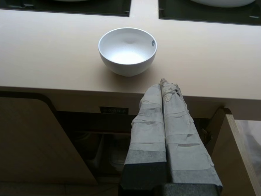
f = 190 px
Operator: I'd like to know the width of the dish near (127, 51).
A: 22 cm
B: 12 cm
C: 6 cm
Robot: B
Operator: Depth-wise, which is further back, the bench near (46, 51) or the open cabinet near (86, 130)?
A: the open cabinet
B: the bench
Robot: A
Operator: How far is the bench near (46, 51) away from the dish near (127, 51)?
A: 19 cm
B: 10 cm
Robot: A
